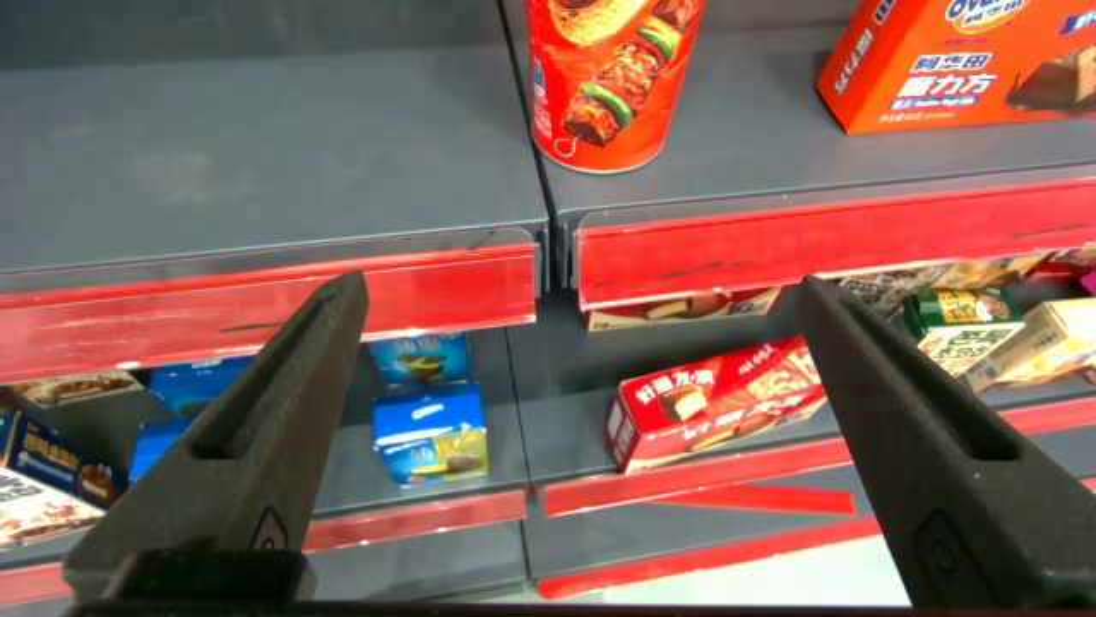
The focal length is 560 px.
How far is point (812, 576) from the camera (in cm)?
90.7
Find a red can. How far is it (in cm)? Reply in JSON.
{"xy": [610, 45], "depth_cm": 20.9}
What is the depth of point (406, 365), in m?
0.595
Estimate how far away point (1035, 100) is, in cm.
27.7
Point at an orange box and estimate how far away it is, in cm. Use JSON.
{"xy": [942, 62], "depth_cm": 25.1}
